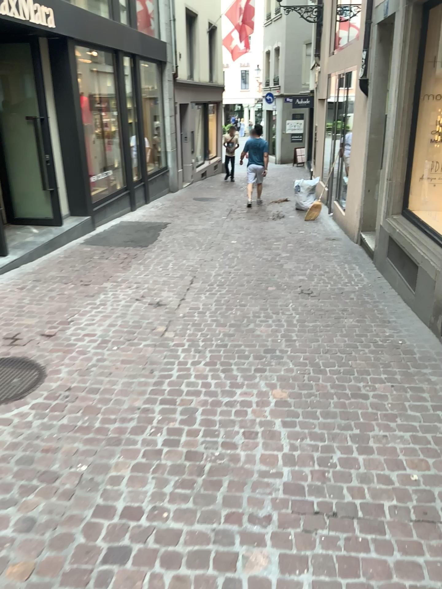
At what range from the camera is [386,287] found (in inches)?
192

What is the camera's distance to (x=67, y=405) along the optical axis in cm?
296

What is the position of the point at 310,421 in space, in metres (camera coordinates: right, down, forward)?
(0.50, 0.74, 2.73)

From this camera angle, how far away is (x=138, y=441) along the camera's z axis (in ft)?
8.50

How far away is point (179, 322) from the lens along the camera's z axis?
4.27 metres

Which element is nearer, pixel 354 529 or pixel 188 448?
pixel 354 529

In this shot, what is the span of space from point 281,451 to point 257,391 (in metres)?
0.63

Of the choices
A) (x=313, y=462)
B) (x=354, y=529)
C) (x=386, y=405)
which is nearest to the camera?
(x=354, y=529)

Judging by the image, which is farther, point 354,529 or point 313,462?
point 313,462

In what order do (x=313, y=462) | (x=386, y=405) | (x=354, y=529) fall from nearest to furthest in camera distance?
(x=354, y=529) < (x=313, y=462) < (x=386, y=405)

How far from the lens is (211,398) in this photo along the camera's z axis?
9.91ft

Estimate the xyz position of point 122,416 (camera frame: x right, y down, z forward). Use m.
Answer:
(-0.56, 0.74, 2.83)

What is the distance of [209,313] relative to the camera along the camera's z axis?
4.46 m

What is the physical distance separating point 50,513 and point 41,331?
2128 millimetres

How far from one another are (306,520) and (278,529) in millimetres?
129

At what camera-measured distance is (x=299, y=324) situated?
13.5 feet

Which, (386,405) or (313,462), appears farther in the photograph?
(386,405)

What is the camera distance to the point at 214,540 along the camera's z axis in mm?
1945

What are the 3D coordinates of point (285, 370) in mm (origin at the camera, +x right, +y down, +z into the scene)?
(442, 558, 3334)

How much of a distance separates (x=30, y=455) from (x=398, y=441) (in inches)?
73.8

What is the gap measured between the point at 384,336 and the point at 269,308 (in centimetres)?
110

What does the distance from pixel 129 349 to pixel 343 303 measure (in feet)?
6.60

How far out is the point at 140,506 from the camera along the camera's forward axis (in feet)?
7.02
